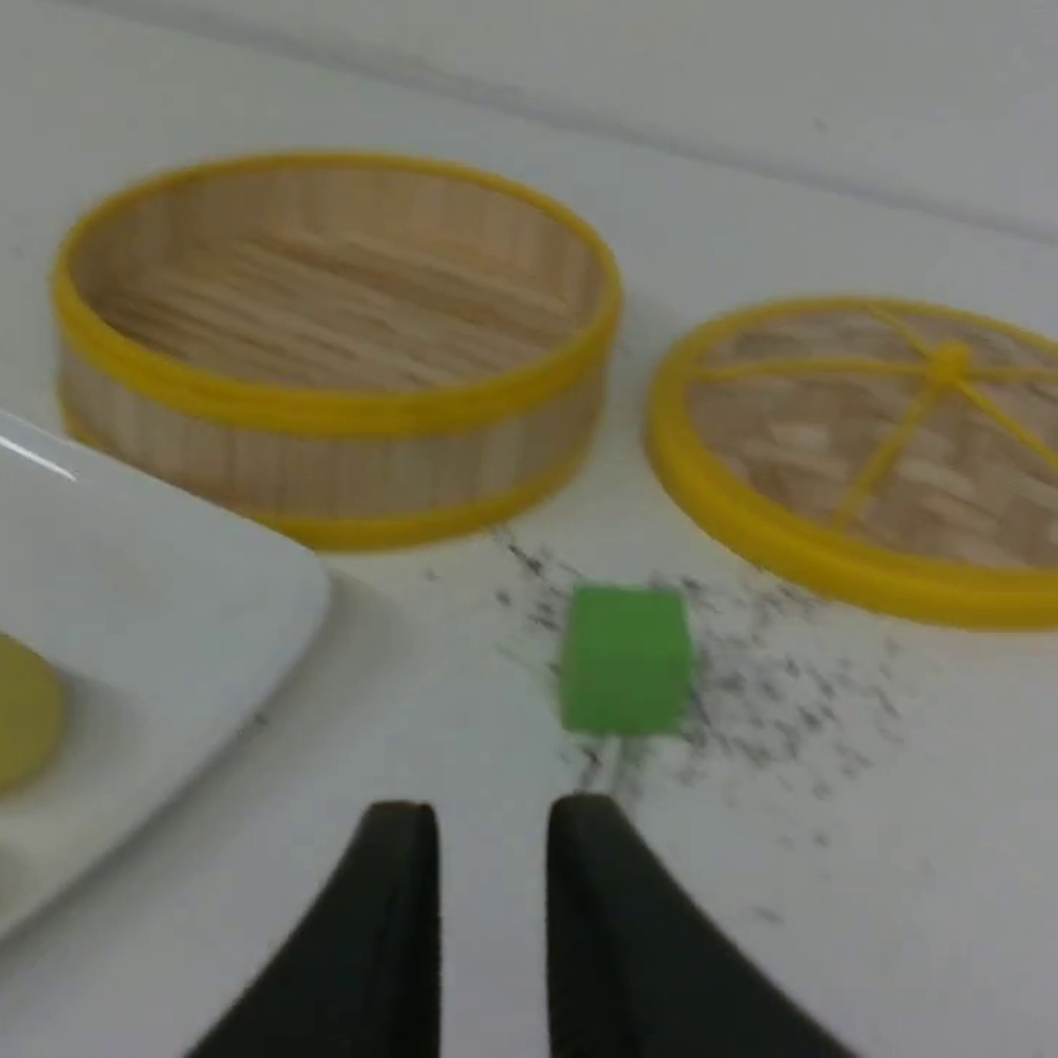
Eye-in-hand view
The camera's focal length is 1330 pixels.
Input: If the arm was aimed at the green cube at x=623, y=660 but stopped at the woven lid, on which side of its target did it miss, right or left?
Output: Right
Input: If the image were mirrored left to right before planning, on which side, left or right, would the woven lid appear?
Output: Left
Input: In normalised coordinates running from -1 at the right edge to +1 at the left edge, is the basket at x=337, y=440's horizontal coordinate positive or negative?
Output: Positive
